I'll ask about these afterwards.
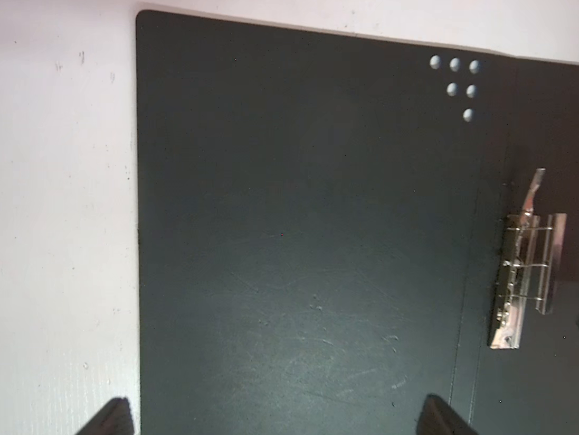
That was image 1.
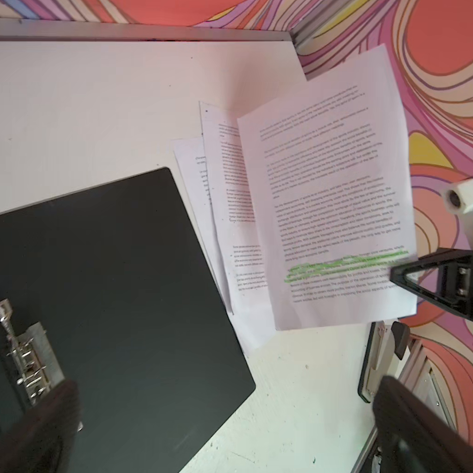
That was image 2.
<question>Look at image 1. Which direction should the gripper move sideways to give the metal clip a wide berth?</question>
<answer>left</answer>
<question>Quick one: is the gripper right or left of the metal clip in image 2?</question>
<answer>right</answer>
